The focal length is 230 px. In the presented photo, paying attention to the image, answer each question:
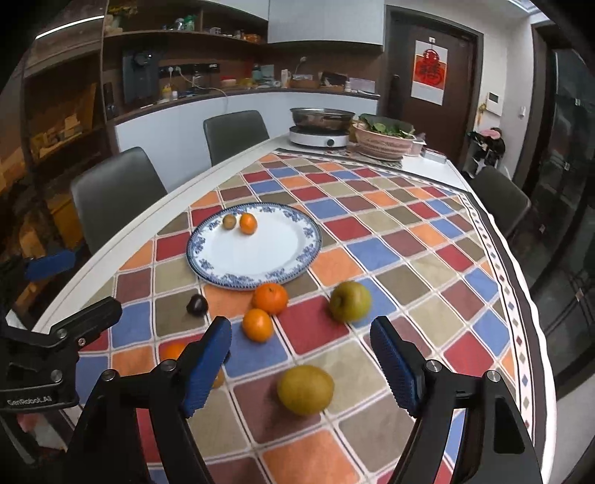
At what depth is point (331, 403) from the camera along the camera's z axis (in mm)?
188

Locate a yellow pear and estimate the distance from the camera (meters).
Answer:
(305, 389), 0.162 meters

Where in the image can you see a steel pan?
[321,119]

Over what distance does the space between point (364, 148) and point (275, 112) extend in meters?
1.362

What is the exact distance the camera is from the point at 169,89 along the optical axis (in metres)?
1.014

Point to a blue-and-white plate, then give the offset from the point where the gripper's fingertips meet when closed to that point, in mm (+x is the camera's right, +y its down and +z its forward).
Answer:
(308,238), offset (11, -65, 235)

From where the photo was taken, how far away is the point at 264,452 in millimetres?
149

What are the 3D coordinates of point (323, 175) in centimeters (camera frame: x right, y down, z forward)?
(6.1, -21.8, 59.4)

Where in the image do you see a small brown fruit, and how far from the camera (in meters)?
(230, 222), 0.378 meters

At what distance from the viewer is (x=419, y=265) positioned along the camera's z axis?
1.115 feet

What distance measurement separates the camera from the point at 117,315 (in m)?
0.102

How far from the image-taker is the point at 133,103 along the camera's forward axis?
2.758 ft

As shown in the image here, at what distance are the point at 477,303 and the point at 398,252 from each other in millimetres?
163

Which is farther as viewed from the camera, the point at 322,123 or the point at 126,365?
the point at 322,123

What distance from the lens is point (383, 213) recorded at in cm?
45.4

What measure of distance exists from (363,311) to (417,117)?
237.5cm

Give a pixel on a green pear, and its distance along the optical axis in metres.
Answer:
[350,301], 0.238 metres

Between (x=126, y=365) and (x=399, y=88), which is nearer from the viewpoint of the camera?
(x=126, y=365)

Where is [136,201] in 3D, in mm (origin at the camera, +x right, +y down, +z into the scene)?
(-628, -211, 692)

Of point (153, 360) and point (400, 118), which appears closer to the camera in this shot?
point (153, 360)

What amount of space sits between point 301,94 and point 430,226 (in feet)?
6.027

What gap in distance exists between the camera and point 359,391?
197mm
